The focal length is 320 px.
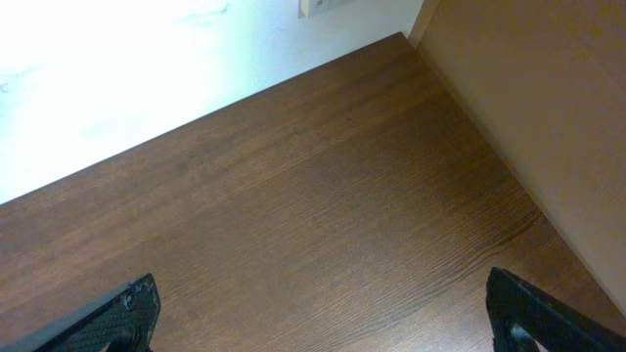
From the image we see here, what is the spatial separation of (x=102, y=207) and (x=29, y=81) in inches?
8.15

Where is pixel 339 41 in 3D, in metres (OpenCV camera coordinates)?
(0.051, -0.229, 0.543)

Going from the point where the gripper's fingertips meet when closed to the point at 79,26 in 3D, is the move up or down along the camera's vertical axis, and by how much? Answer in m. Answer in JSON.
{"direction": "up", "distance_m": 0.173}

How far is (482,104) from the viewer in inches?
21.93

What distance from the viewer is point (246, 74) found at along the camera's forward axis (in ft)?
1.602

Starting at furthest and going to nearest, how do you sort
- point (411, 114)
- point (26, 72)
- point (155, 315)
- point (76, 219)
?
point (411, 114) > point (76, 219) > point (26, 72) > point (155, 315)

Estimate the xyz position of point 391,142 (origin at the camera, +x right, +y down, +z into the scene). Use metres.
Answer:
(0.137, -0.055, 0.533)

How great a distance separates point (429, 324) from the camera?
0.441 m

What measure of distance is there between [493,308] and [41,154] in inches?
20.37

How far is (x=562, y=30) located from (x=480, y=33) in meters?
0.125

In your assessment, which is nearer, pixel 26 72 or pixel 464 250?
pixel 26 72

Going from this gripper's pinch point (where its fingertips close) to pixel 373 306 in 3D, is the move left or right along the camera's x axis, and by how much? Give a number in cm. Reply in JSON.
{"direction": "right", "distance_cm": 8.8}

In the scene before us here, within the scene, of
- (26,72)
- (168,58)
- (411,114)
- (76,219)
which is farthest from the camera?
(411,114)

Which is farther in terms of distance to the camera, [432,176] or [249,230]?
[432,176]

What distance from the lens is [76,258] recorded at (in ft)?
1.436

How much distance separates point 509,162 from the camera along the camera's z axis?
0.548 metres

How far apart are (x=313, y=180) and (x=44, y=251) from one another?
1.290 feet

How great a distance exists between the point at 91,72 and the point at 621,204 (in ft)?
2.197

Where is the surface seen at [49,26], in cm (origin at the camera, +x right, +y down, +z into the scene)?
(-23.2, -13.2, 28.0)

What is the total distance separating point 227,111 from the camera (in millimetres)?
531

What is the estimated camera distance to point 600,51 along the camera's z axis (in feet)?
1.227

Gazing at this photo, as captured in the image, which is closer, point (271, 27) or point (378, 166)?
point (271, 27)

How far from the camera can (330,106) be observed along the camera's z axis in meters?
0.549

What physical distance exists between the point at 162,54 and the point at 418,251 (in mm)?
435

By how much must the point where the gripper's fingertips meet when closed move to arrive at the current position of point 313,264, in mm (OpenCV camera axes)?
(5, 94, 362)

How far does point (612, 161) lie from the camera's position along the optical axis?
1.332ft

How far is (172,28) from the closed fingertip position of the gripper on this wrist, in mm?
353
